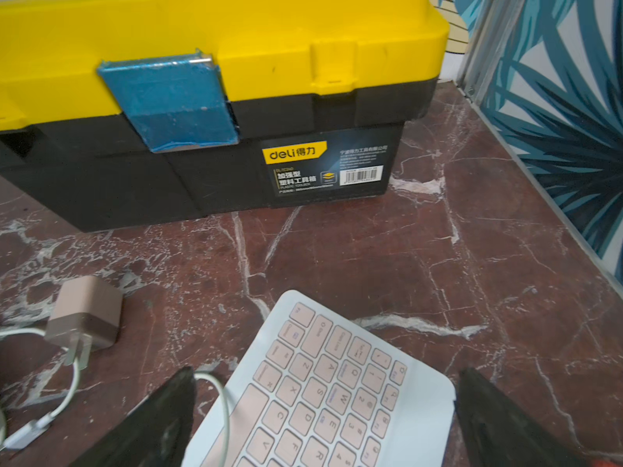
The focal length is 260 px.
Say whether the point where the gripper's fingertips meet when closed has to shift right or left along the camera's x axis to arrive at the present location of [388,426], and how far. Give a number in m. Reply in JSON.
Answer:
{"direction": "right", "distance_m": 0.047}

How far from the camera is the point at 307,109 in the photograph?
0.182 meters

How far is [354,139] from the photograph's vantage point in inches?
8.69

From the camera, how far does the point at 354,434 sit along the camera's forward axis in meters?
0.177

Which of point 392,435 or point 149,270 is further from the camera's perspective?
point 149,270

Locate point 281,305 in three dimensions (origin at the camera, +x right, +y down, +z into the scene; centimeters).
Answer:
(-2.5, 5.8, 22.9)

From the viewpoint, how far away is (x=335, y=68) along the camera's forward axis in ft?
0.543

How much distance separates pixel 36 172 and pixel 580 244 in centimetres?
48.2

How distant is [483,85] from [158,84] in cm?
48.1

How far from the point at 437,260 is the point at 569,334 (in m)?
0.110

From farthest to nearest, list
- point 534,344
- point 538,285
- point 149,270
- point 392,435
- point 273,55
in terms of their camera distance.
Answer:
point 149,270, point 538,285, point 534,344, point 392,435, point 273,55

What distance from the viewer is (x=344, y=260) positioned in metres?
0.253

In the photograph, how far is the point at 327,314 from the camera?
0.224 meters

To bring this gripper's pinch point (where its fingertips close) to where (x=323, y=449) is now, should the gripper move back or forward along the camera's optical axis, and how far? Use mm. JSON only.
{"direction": "forward", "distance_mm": 79}

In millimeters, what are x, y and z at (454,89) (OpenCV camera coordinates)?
(223, -208, 394)

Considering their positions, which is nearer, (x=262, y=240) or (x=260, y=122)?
(x=260, y=122)

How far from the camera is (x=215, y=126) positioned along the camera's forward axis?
18.5 cm

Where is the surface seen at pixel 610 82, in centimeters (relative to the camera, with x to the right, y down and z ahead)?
(30.6, -14.4, 25.1)

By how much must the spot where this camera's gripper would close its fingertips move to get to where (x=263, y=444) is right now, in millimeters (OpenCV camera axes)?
(-37, 83, 84)

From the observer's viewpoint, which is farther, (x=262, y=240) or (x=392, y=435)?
(x=262, y=240)

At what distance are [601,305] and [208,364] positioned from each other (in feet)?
1.081

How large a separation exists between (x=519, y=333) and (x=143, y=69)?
317 mm

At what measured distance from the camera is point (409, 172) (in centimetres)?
30.7

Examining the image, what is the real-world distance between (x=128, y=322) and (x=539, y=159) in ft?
1.665

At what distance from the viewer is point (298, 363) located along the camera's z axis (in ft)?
0.669

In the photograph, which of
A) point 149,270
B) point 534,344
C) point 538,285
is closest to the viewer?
point 534,344

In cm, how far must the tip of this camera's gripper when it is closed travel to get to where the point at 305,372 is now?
11.6
